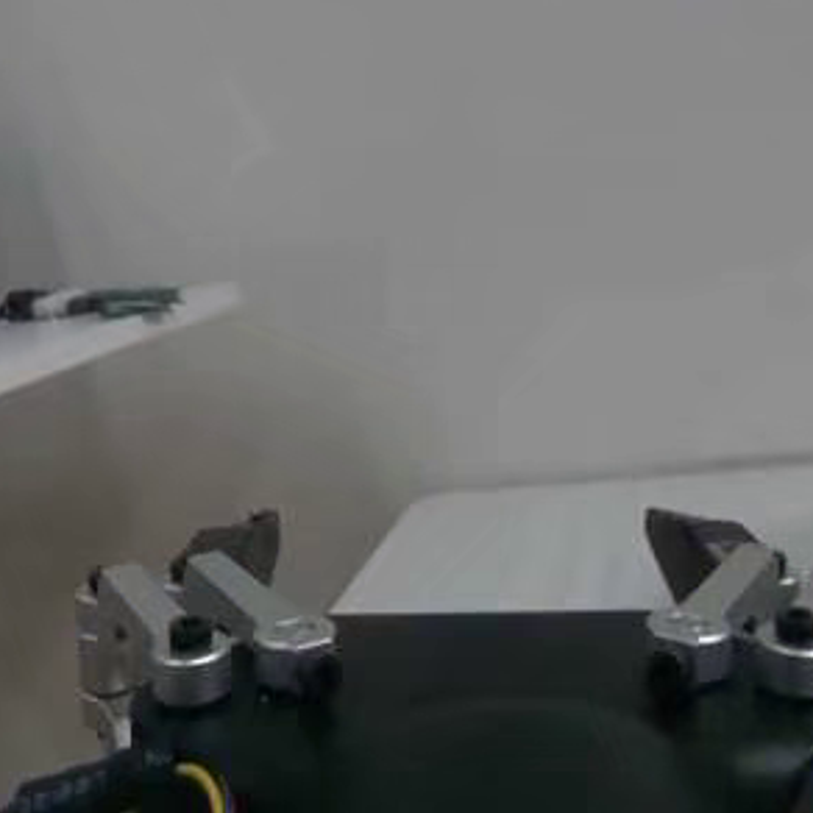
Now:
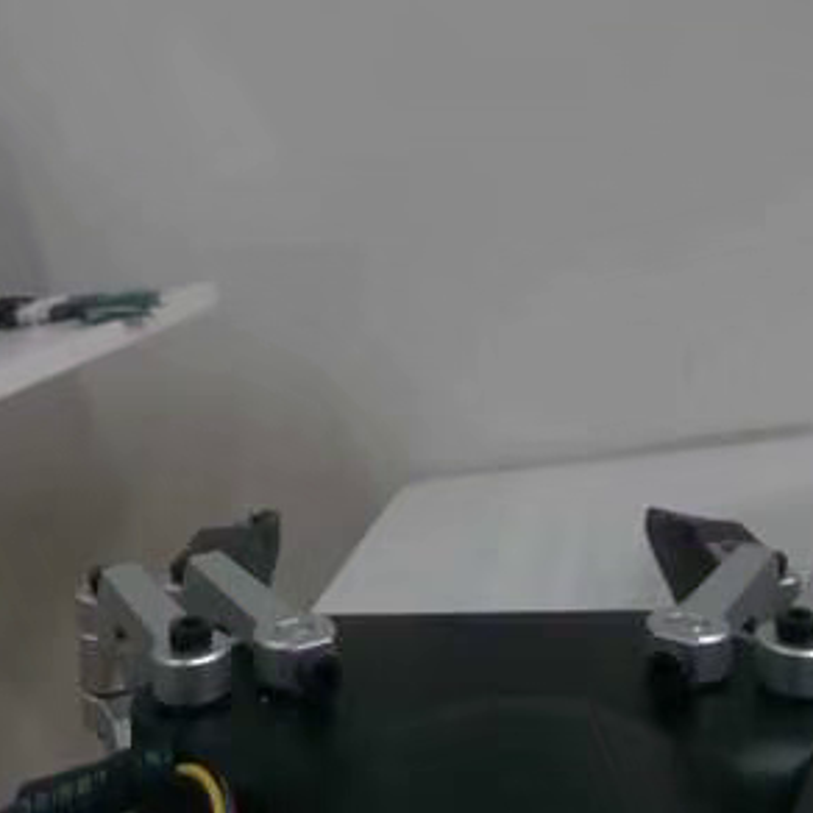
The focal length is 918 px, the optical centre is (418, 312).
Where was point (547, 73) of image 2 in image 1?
[579, 82]
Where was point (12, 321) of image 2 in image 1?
[28, 313]
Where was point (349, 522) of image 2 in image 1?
[359, 531]
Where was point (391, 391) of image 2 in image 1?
[408, 399]
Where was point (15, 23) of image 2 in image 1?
[43, 14]
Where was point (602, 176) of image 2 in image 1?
[632, 189]
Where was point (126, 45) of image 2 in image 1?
[154, 40]
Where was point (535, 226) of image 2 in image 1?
[562, 237]
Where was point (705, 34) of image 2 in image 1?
[743, 48]
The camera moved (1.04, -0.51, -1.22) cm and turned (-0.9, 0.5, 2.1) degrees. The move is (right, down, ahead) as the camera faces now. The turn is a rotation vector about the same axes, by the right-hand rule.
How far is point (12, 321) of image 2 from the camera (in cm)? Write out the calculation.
Match in image 1: (28, 313)
Lens distortion: small
Without the rotation = (28, 313) rotated by (0.9, -0.5, -2.1) degrees = (19, 313)
Parallax in y = 313 - 321 = -8 px, too small to triangulate
Depth ~ 65.7 cm
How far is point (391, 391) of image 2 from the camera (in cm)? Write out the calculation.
Match in image 1: (408, 399)
Lens distortion: small
Without the rotation = (408, 399) rotated by (0.9, -0.5, -2.1) degrees = (403, 385)
Parallax in x = 403 - 391 = 12 px
Pixels from centre = 403 - 418 = -15 px
Depth = (focal length * move right - pixels from centre * move ahead) / parallax = (918 * 1.04 - (-15) * (-1.22)) / 12 = (954.72 - 18.3) / 12 = 936.42 / 12 = 78.0 cm
